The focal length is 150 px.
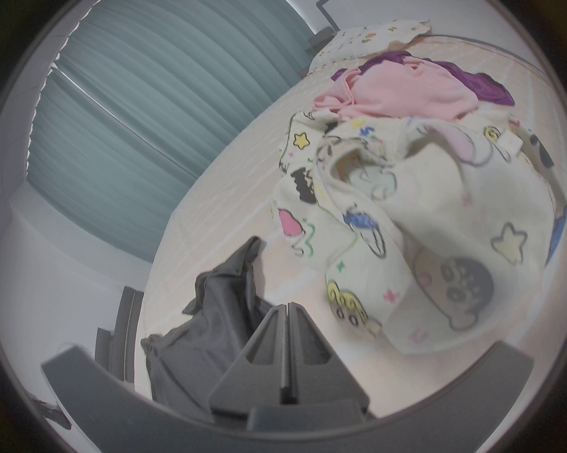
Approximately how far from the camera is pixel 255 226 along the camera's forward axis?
240 millimetres

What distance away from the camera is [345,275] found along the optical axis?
89mm

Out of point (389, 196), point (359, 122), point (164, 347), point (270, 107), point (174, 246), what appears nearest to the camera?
point (389, 196)

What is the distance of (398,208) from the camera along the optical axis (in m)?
0.064

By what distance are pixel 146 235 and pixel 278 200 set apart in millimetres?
2252

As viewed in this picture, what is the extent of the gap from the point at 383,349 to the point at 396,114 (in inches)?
6.47

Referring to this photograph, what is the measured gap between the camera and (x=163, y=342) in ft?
0.788

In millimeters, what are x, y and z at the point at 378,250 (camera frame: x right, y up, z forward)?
(49, -12, 71)

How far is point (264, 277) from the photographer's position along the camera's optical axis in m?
0.178

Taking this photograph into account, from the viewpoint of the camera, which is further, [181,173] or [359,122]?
[181,173]

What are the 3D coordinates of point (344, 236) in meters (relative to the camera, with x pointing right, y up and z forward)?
(0.044, -0.007, 0.105)

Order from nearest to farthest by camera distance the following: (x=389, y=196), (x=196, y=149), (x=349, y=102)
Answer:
(x=389, y=196) < (x=349, y=102) < (x=196, y=149)

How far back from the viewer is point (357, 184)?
8.1cm

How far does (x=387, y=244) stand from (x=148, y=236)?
234.9cm

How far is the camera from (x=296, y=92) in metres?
0.621

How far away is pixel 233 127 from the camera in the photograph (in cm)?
116.0

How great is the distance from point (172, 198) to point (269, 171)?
159.8 cm

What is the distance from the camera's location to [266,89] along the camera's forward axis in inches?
39.87

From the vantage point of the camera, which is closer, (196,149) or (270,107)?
(270,107)

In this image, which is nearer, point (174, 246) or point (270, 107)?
point (174, 246)

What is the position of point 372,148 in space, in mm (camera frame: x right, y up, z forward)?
(54, 48, 79)

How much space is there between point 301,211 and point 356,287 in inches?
3.24

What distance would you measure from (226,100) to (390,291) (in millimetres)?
1510
